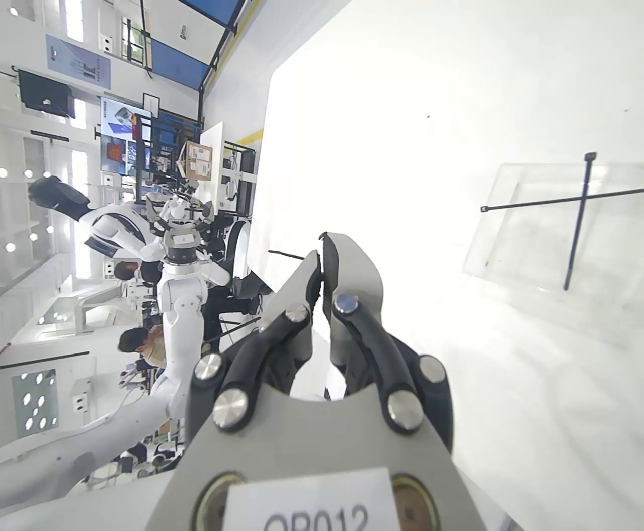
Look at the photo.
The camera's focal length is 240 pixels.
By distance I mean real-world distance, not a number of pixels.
1. Could you work out the distance between the spot at pixel (529, 207) and the spot at pixel (259, 419)?
approx. 10.0 in
2. I need to know which is nearer the camera, the spot at pixel (389, 212) or the spot at pixel (565, 336).
the spot at pixel (565, 336)
3. What distance separates the spot at pixel (259, 419) from the camera?
approx. 2.3 in
4. how far away is the spot at pixel (276, 56) from the camera in this shot
approx. 77.2 in
5. How far is the spot at pixel (276, 56) located from the spot at pixel (389, 212)?
approx. 94.1 in
6. depth from camera for the spot at pixel (529, 207)
approx. 7.8 in
7. The spot at pixel (326, 55) is how far from the camera?
approx. 17.1 in
